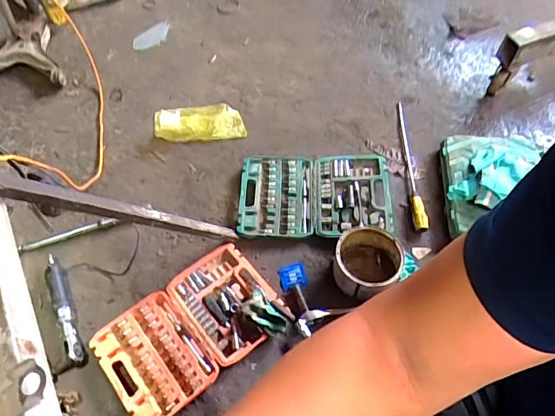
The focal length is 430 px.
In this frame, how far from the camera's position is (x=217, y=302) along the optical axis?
1011 mm

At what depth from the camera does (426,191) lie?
1.192m

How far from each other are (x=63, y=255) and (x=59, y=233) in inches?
2.29

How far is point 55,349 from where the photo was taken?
94.8cm

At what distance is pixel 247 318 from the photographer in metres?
0.956

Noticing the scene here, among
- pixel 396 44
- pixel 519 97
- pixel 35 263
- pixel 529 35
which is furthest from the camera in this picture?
pixel 396 44

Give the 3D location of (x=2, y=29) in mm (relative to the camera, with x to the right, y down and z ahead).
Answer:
(-995, -646, 1568)

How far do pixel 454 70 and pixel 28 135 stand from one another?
1333 millimetres

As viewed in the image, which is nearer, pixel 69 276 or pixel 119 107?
pixel 69 276

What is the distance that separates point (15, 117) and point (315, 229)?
985 millimetres

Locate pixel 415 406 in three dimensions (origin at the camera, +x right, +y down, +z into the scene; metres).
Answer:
(0.106, 0.153, 0.333)

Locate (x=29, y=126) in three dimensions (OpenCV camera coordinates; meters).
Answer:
(-0.751, -0.248, 1.312)

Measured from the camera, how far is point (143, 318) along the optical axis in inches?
38.98

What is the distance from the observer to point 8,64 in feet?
4.717

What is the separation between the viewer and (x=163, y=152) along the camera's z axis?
4.166 feet

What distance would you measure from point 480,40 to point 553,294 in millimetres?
1417

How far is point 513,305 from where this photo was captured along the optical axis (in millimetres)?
266

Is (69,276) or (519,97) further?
(519,97)

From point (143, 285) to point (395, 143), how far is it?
2.620 ft

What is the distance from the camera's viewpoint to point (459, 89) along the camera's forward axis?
1.358 m

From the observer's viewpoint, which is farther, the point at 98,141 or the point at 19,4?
the point at 19,4

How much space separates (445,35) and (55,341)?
146.9cm

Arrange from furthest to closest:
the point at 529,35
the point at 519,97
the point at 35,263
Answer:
the point at 519,97, the point at 529,35, the point at 35,263
